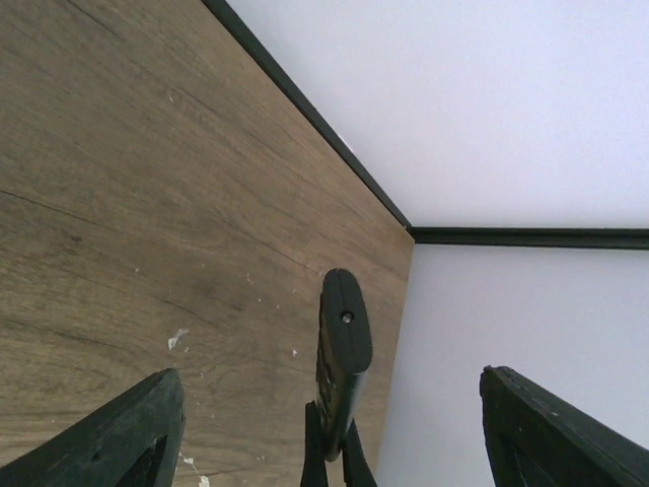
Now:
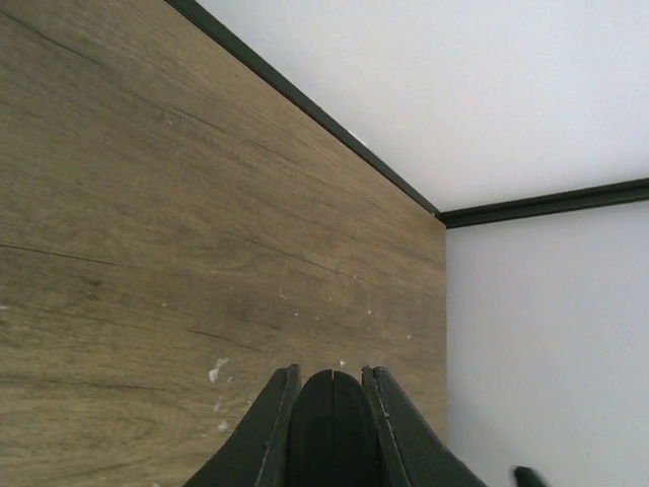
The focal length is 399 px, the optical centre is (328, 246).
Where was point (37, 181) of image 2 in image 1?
[36, 133]
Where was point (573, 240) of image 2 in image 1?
[527, 274]
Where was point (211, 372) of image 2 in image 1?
[170, 340]
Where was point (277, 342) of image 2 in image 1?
[237, 322]
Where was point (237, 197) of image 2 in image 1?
[222, 180]
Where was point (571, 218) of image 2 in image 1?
[529, 253]
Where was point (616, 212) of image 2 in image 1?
[569, 255]
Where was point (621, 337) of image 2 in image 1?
[553, 368]
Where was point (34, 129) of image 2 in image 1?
[41, 84]
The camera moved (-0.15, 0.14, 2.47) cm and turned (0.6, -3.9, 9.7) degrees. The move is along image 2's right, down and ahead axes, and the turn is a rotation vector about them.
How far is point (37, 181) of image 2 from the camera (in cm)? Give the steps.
Same point in image 1: (36, 133)
Lens distortion: small
Corrected for the turn = (36, 133) rotated by (-0.6, 3.9, -9.7) degrees = (63, 189)
Disparity in x = 63 − 37 = 26 px
Pixels from centre = 63 − 328 = -265 px
Depth = (focal length × move right − pixels from centre × move ahead) ÷ disparity = (399 × (-0.15) − (-265) × 2.47) ÷ 26 = (-59.85 − (-654.55)) ÷ 26 = 594.7 ÷ 26 = 22.9 cm
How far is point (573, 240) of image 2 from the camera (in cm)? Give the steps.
Same point in image 1: (527, 274)
Lens distortion: small
Corrected for the turn = (527, 274) rotated by (-0.6, 3.9, -9.7) degrees = (564, 242)
Disparity in x = 564 − 573 = -9 px, too small to triangulate
Depth by eye ≈ 68.7 cm
